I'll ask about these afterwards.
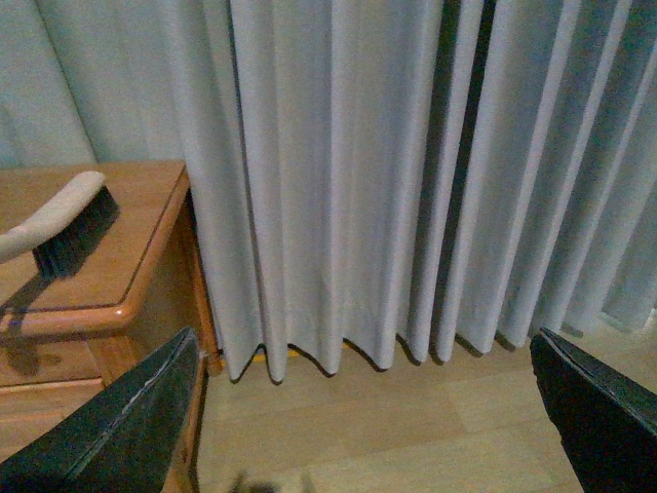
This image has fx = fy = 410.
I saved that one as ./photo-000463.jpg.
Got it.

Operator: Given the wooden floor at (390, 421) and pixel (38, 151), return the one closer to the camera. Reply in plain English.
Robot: That would be pixel (38, 151).
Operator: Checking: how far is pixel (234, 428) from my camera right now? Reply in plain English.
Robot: Looks like 0.82 meters.
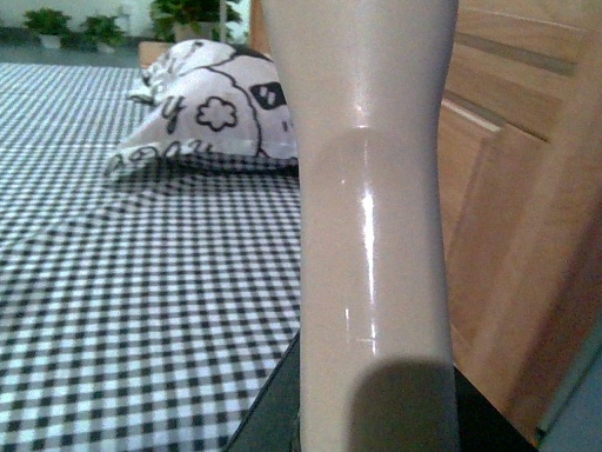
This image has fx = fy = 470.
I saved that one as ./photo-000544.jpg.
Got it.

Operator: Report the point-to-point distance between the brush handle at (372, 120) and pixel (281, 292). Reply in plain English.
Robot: 0.54 meters or so.
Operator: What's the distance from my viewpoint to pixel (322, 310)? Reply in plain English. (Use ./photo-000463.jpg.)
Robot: Somewhere near 0.84 meters.
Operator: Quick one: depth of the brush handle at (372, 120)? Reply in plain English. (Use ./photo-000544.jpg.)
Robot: It's about 0.08 meters away.
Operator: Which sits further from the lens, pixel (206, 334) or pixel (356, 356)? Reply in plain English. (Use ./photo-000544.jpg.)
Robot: That would be pixel (206, 334).
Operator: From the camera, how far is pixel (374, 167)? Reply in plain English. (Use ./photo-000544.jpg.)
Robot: Approximately 0.08 meters.
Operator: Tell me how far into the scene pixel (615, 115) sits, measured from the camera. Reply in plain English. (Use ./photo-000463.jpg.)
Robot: Roughly 0.72 meters from the viewpoint.
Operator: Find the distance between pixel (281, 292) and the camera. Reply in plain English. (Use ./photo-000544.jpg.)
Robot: Roughly 0.61 meters from the viewpoint.
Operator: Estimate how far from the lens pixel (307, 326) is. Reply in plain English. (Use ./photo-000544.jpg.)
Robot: Somewhere near 0.07 meters.
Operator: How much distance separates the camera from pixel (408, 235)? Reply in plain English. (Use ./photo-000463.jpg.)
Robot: Its depth is about 0.77 meters.
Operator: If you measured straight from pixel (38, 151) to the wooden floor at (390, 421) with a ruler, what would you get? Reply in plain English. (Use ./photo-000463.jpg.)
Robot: It comes to 0.81 meters.
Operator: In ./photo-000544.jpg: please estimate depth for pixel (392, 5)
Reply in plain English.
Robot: 0.09 meters from the camera.
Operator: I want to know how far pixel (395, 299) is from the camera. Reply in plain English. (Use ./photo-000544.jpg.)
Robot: Approximately 0.07 meters.
